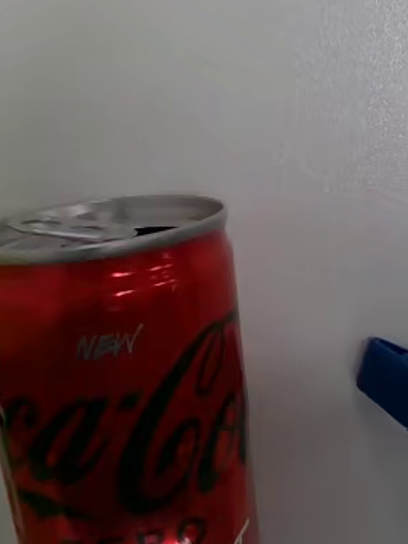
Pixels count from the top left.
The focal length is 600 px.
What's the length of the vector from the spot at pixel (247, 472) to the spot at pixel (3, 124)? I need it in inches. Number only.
3.8
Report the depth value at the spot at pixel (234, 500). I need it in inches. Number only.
4.5
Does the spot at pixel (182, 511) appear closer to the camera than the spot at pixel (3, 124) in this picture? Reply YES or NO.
YES.
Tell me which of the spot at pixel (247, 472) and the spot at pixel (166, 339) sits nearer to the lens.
spot at pixel (166, 339)
